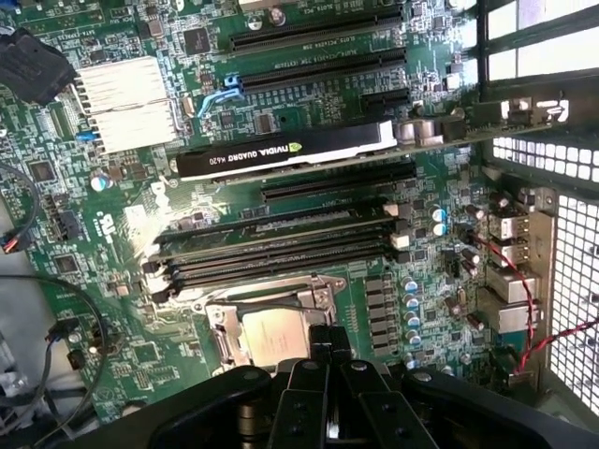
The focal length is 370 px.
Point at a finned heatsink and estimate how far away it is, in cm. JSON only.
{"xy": [125, 102], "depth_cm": 19.3}
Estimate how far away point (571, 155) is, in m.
0.14
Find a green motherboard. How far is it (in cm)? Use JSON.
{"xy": [94, 238], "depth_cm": 22.6}
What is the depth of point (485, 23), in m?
0.19
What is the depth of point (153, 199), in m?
0.22
